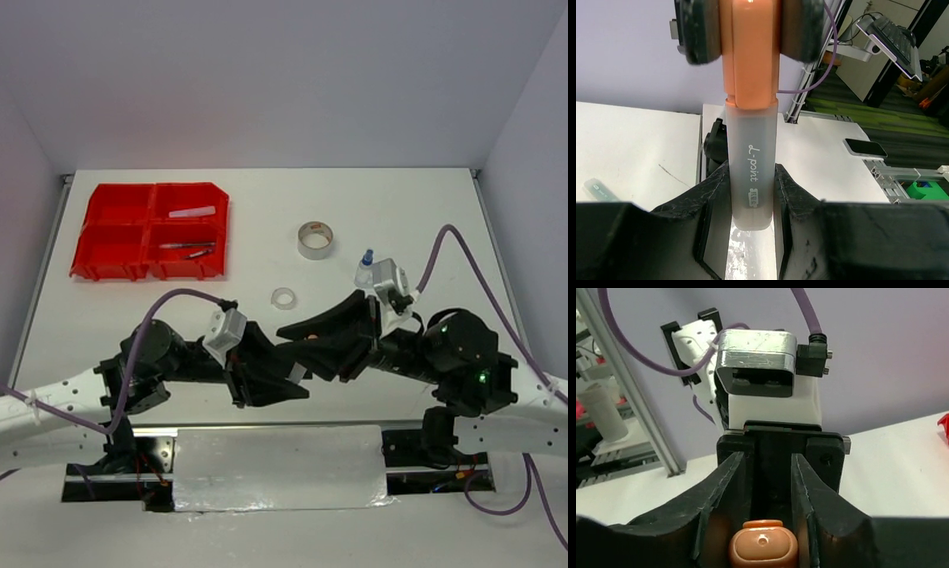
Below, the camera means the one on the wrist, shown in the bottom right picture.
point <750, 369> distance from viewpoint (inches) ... 6.8
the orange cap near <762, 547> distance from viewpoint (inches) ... 3.9
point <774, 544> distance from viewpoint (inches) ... 3.9
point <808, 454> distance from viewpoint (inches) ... 7.4
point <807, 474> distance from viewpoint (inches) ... 4.4
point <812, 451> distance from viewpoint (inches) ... 7.4
